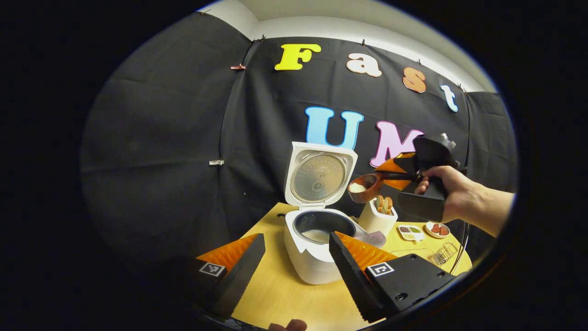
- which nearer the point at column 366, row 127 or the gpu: Not in view
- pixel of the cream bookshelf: Not in frame
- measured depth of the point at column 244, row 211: 37.0 inches
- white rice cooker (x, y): column 312, row 257
